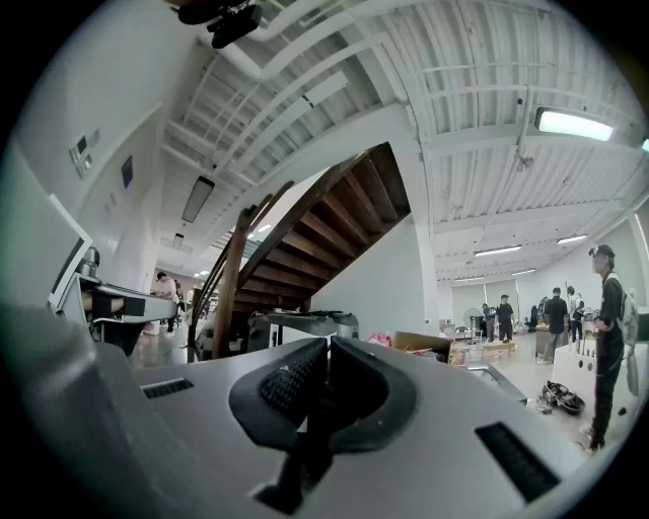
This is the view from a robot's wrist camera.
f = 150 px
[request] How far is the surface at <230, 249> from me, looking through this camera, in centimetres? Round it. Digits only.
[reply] 182
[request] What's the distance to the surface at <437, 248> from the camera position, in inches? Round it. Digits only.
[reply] 123
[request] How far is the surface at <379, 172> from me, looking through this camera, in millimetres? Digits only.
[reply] 1545
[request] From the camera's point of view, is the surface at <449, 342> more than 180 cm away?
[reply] No.
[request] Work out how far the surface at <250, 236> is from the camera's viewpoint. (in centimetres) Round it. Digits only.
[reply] 193
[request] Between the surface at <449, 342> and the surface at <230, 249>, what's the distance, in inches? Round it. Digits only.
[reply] 106
